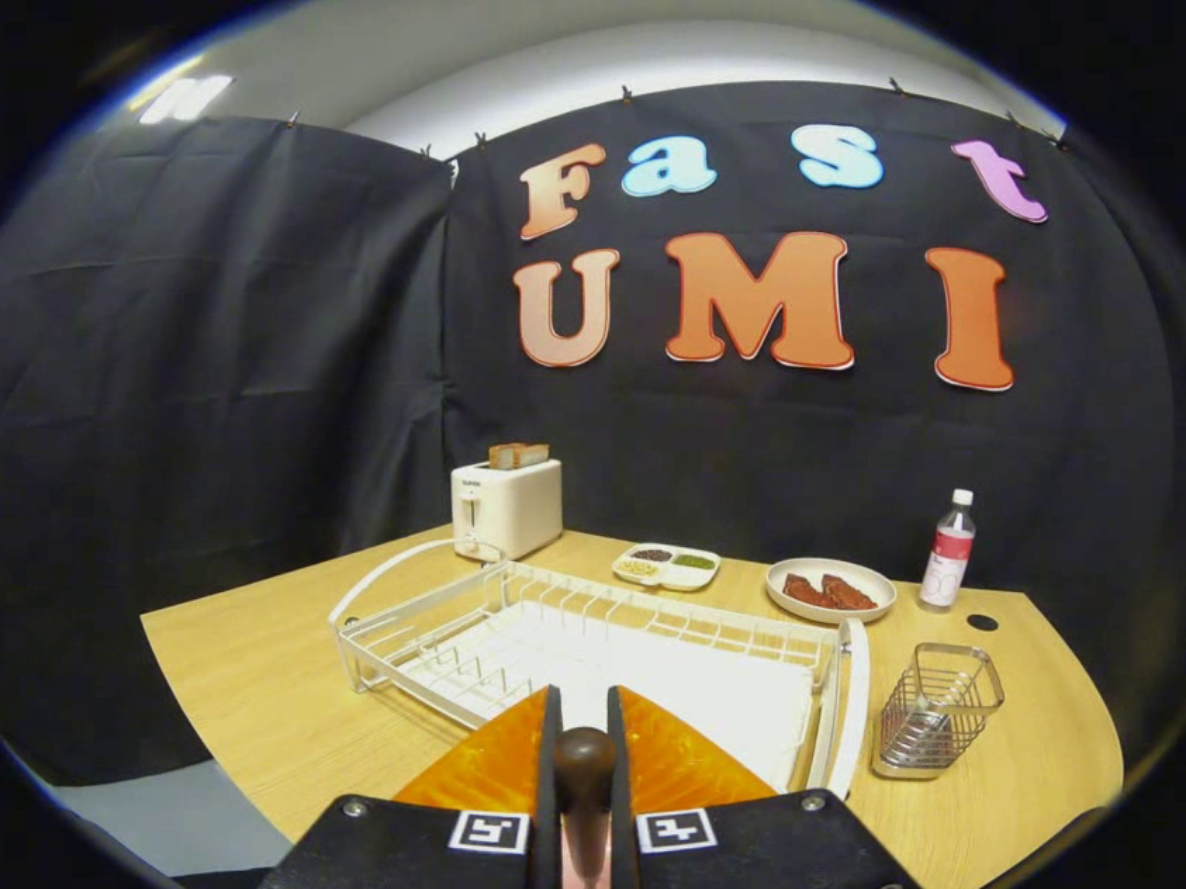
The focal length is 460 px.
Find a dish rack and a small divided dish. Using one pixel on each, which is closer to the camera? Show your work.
Dish rack: pixel (455, 639), depth ~ 44.2 cm
Small divided dish: pixel (667, 566), depth ~ 65.2 cm
Depths: 44.2 < 65.2
Closer to the camera: dish rack
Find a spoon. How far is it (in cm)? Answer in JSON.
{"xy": [584, 765], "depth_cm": 9.1}
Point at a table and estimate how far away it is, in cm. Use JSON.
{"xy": [258, 667], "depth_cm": 35.4}
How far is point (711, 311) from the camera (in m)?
0.732
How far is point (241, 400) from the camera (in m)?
0.758
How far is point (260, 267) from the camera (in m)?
0.705
